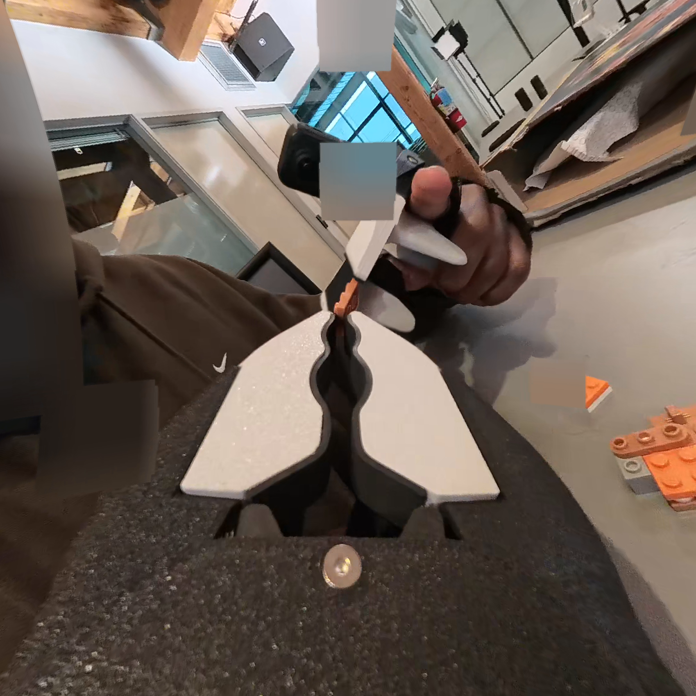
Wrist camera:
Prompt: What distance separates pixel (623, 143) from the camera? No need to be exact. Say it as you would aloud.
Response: fourteen inches

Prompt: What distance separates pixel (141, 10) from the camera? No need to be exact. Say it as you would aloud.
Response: ninety-five inches

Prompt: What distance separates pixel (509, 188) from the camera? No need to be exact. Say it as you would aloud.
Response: fifteen inches

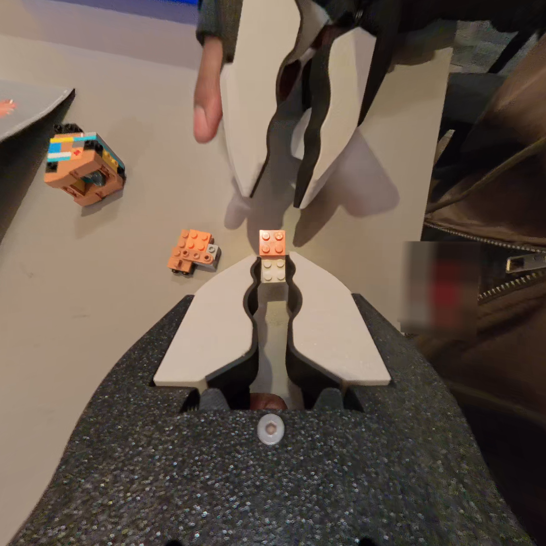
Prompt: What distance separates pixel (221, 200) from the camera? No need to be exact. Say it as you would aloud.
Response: eight inches

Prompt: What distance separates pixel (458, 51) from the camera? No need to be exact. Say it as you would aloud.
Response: forty-eight inches

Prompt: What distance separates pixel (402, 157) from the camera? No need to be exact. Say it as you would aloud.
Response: eight inches

